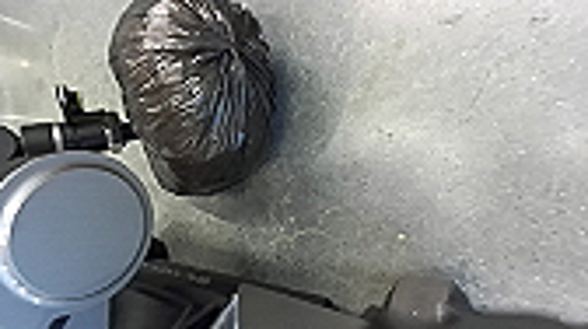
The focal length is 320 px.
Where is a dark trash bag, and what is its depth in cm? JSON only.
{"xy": [190, 61], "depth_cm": 36.8}
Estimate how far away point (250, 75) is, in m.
0.388
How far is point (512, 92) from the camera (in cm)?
33.8
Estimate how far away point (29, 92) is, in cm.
113.2
